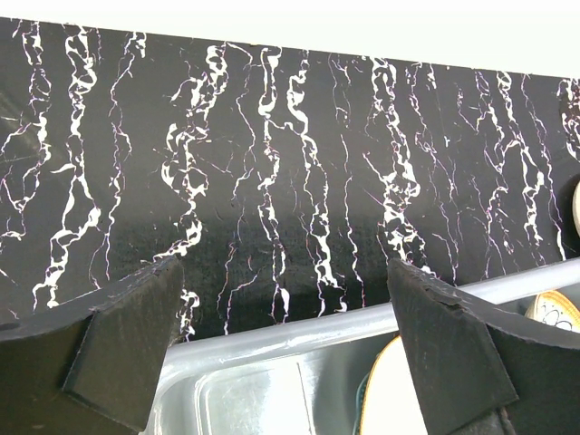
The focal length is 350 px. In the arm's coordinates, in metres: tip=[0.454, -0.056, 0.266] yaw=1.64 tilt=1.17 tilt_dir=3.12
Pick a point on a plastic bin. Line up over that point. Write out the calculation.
Plastic bin: at (286, 380)
Spot straight below the gripper: (238, 304)
Offset right in the image ≈ 0.055 m
Offset up in the image ≈ -0.077 m
Image right, in the arm's axes = (cos(yaw), sin(yaw)) = (cos(1.64), sin(1.64)) = (-0.069, 0.998)
Image up, in the arm's axes = (-sin(yaw), cos(yaw)) = (-0.998, -0.069)
Move = offset right × image right + offset up × image up = 0.055 × (-0.069, 0.998) + (-0.077) × (-0.998, -0.069) = (0.073, 0.060) m
Target = tip + move = (0.454, -0.056) + (0.073, 0.060) = (0.527, 0.004) m
Distance to move = √(0.073² + 0.060²) = 0.094 m
Lined up before moving (within 0.02 m)? 0.094 ≥ 0.02, so no
